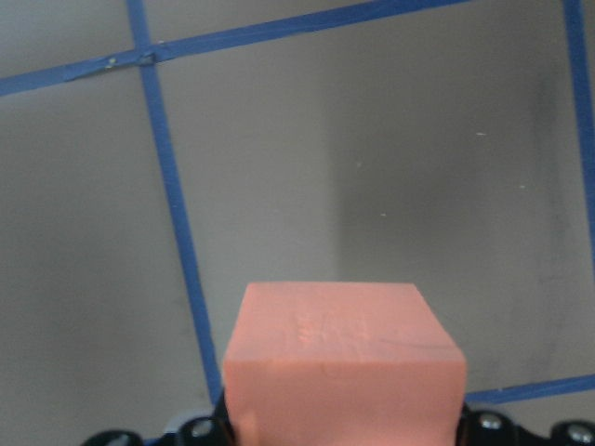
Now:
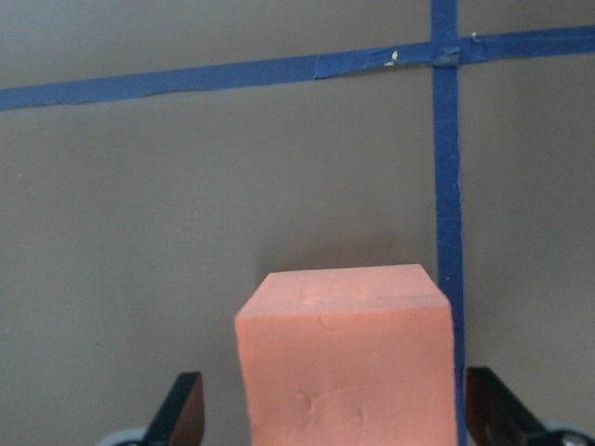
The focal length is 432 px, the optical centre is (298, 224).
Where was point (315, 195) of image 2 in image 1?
[78, 161]
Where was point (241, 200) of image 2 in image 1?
[29, 170]
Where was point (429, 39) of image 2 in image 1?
[133, 47]
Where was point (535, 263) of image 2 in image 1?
[226, 189]
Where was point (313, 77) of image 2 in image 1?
[63, 80]
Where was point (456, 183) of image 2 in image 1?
[167, 142]
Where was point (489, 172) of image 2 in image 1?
[187, 132]
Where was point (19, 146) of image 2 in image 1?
out of view
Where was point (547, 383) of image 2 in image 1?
[248, 269]
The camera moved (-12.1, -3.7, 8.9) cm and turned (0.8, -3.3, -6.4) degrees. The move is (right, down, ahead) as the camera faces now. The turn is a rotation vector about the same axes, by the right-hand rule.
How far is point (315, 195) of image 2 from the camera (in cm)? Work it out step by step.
Same point in image 1: (78, 161)
Lens distortion: small
Corrected for the turn = (78, 161) rotated by (-0.8, 3.3, 6.4) degrees = (117, 147)
Disparity in x = 117 − 315 = -198 px
Pixels from centre = 117 − 298 = -181 px
Depth = (focal length × move right − pixels from centre × move ahead) / disparity = (432 × (-12.1) − (-181) × 8.9) / (-198) = (-5227.2 − (-1610.9)) / (-198) = -3616.3 / (-198) = 18.3 cm
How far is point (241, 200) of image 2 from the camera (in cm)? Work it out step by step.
Same point in image 1: (29, 170)
Lens distortion: small
Corrected for the turn = (29, 170) rotated by (-0.8, 3.3, 6.4) degrees = (70, 151)
Disparity in x = 70 − 241 = -171 px
Pixels from centre = 70 − 298 = -228 px
Depth = (focal length × move right − pixels from centre × move ahead) / disparity = (432 × (-12.1) − (-228) × 8.9) / (-171) = (-5227.2 − (-2029.2)) / (-171) = -3198 / (-171) = 18.7 cm
